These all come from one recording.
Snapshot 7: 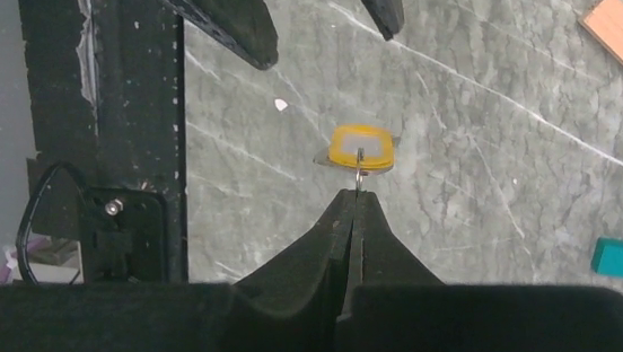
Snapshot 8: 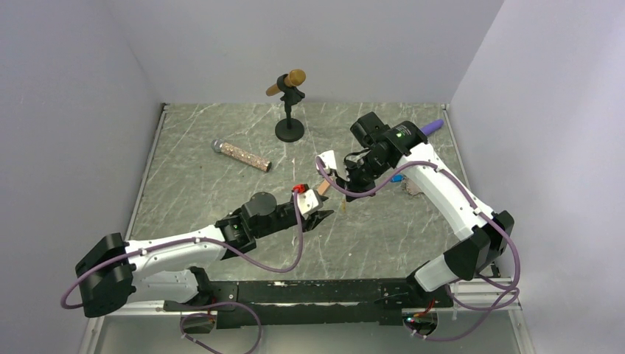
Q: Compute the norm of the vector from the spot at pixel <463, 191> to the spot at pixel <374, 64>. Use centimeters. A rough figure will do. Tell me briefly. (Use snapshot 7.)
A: Around 12 centimeters.
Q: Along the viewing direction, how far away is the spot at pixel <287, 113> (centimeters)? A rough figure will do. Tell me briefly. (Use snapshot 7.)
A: Somewhere near 36 centimeters.
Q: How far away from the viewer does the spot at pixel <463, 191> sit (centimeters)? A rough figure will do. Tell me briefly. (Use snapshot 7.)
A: Estimated at 36 centimeters.
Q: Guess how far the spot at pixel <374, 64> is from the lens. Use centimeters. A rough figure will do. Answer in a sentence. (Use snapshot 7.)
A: The depth is 34 centimeters.
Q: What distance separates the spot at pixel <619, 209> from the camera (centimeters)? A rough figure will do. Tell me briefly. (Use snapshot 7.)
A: 34 centimeters from the camera.
